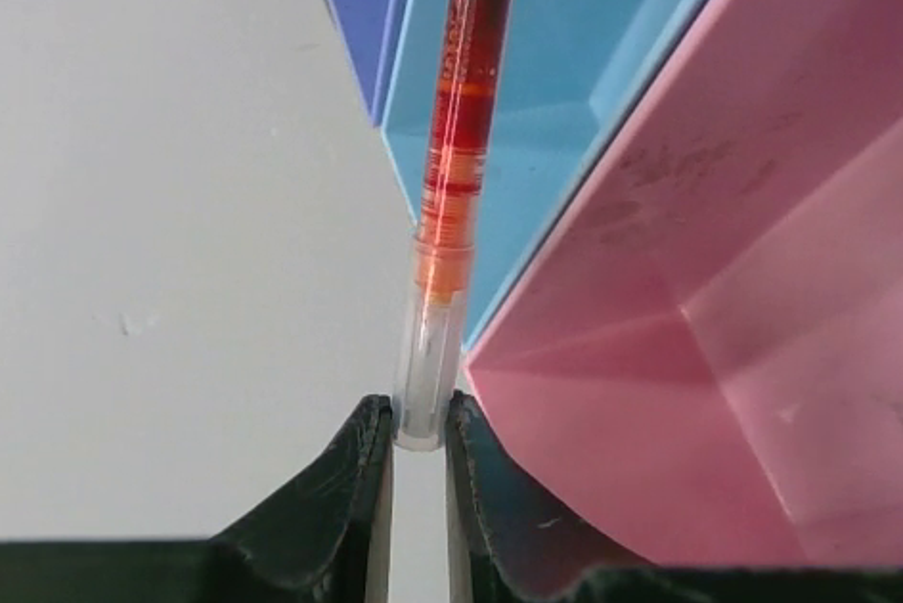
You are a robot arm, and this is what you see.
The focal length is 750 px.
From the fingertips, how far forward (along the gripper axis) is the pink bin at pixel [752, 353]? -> Along where the gripper points, the separation between its tips and the pink bin is 38 mm.
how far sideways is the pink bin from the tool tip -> The off-center distance of the pink bin from the gripper centerline is 87 mm right.
